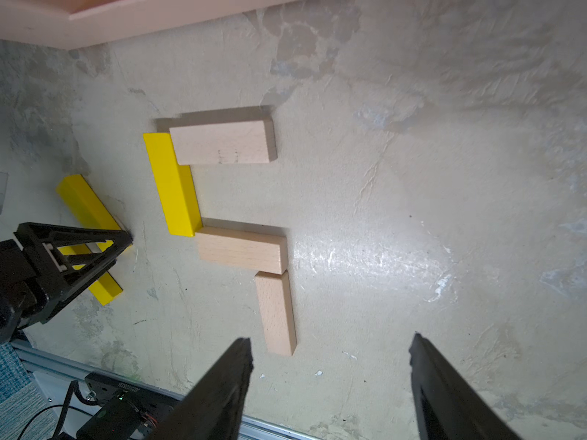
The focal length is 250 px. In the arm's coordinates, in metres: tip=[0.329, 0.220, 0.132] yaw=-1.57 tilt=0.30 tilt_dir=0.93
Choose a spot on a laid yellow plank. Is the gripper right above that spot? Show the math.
Laid yellow plank: at (84, 204)
Spot straight below the gripper: (367, 242)
Gap right in the picture ~ -0.303 m
Gap up in the picture ~ 0.013 m
Picture right, in the arm's axes = (cos(yaw), sin(yaw)) = (cos(-1.57), sin(-1.57)) = (0.001, -1.000)
Picture up, in the arm's axes = (-sin(yaw), cos(yaw)) = (1.000, 0.001)
Move = gap right * picture right + gap up * picture up = -0.303 * (0.001, -1.000) + 0.013 * (1.000, 0.001) = (0.013, 0.303) m
Goal = tip + move = (0.329, 0.220) + (0.013, 0.303) = (0.342, 0.523) m
Length of the move = sqrt(0.013**2 + 0.303**2) = 0.303 m
Lined up (within 0.02 m)? 0.303 >= 0.02, so no
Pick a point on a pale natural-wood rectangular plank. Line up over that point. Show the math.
Pale natural-wood rectangular plank: at (230, 142)
Spot straight below the gripper: (367, 242)
Gap right in the picture ~ -0.109 m
Gap up in the picture ~ 0.074 m
Picture right, in the arm's axes = (cos(yaw), sin(yaw)) = (cos(-1.57), sin(-1.57)) = (0.001, -1.000)
Picture up, in the arm's axes = (-sin(yaw), cos(yaw)) = (1.000, 0.001)
Move = gap right * picture right + gap up * picture up = -0.109 * (0.001, -1.000) + 0.074 * (1.000, 0.001) = (0.074, 0.109) m
Goal = tip + move = (0.329, 0.220) + (0.074, 0.109) = (0.403, 0.329) m
Length of the move = sqrt(0.074**2 + 0.109**2) = 0.132 m
Lined up before the move (within 0.02 m)? 0.132 >= 0.02, so no
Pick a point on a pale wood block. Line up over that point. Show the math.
Pale wood block: at (272, 285)
Spot straight below the gripper: (367, 242)
Gap right in the picture ~ -0.086 m
Gap up in the picture ~ -0.047 m
Picture right, in the arm's axes = (cos(yaw), sin(yaw)) = (cos(-1.57), sin(-1.57)) = (0.001, -1.000)
Picture up, in the arm's axes = (-sin(yaw), cos(yaw)) = (1.000, 0.001)
Move = gap right * picture right + gap up * picture up = -0.086 * (0.001, -1.000) + (-0.047) * (1.000, 0.001) = (-0.047, 0.086) m
Goal = tip + move = (0.329, 0.220) + (-0.047, 0.086) = (0.282, 0.306) m
Length of the move = sqrt((-0.047)**2 + 0.086**2) = 0.098 m
Lined up before the move (within 0.02 m)? 0.098 >= 0.02, so no
